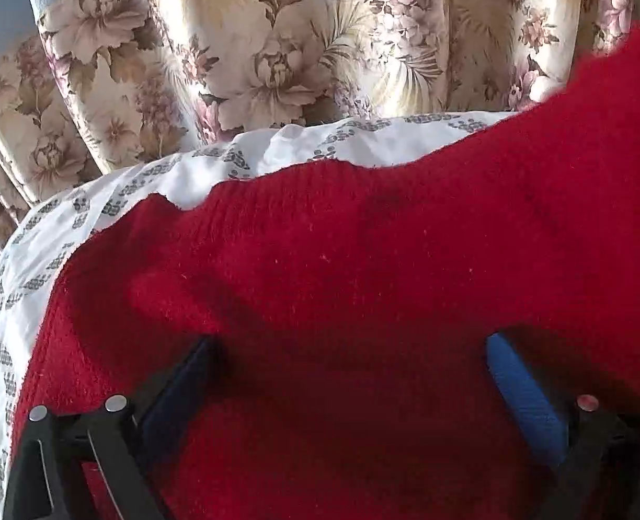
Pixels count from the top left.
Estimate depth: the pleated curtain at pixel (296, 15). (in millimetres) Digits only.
326
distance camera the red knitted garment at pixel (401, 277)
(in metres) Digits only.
0.119
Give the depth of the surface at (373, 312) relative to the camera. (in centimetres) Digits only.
11.3
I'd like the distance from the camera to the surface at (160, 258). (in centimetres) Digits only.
14.8
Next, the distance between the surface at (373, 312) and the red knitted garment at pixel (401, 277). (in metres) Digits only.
0.018
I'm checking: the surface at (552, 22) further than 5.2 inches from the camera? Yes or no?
Yes
